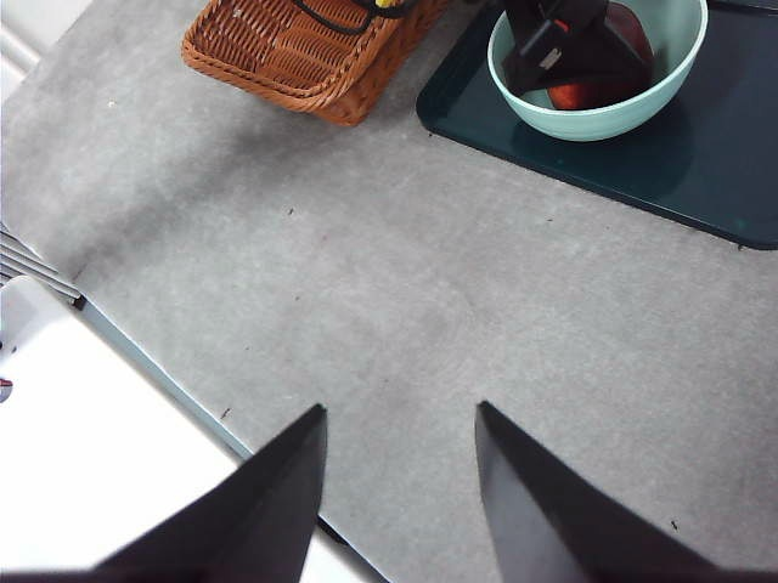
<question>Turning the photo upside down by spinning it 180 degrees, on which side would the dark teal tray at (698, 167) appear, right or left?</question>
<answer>Left</answer>
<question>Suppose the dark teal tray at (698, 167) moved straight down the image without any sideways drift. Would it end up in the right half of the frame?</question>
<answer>Yes</answer>
